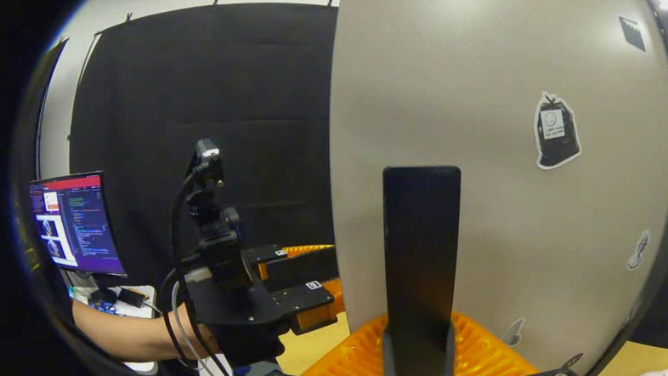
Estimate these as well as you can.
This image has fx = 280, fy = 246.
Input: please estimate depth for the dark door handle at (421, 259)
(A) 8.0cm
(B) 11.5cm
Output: B
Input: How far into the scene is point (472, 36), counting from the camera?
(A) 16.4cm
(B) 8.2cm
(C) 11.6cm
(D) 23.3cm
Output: C
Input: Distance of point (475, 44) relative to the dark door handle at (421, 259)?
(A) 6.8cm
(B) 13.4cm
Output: B
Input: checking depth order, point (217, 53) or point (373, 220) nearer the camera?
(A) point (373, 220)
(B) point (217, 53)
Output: A
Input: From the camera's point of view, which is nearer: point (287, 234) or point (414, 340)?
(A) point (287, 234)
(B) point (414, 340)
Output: B
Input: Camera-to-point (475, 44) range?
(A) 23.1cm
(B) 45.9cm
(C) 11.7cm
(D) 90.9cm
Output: C
